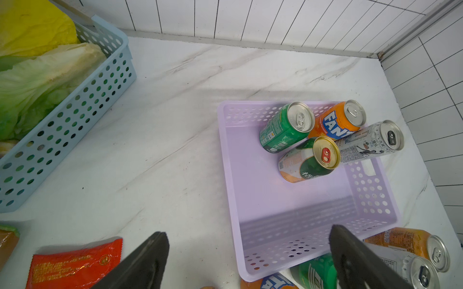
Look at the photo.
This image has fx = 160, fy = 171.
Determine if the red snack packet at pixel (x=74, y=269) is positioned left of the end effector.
Yes.
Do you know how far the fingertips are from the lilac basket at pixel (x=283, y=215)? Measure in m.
Roughly 0.271 m.
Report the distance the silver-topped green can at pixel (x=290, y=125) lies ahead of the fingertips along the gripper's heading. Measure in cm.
Roughly 18.5 cm.
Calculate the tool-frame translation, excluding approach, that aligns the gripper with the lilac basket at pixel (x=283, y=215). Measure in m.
Right: 0.092 m, down: 0.185 m.
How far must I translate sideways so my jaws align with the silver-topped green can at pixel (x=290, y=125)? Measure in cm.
Right: 8.2 cm.
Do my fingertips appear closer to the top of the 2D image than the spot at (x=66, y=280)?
Yes.
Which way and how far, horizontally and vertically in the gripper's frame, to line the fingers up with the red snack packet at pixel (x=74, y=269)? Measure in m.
Left: 0.219 m, down: 0.148 m.
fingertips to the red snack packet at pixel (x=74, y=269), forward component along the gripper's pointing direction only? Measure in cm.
Roughly 6.0 cm.
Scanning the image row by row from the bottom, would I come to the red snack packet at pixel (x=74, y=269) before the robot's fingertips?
Yes.
